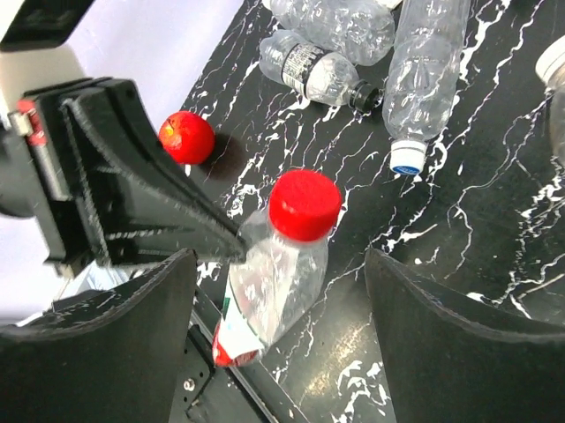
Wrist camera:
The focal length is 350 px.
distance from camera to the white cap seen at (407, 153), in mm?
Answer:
311 millimetres
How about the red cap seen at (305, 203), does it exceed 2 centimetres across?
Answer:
yes
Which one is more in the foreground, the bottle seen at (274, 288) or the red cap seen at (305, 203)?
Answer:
the red cap
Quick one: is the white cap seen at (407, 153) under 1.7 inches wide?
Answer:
yes
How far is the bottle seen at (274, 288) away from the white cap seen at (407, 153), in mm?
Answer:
201 millimetres
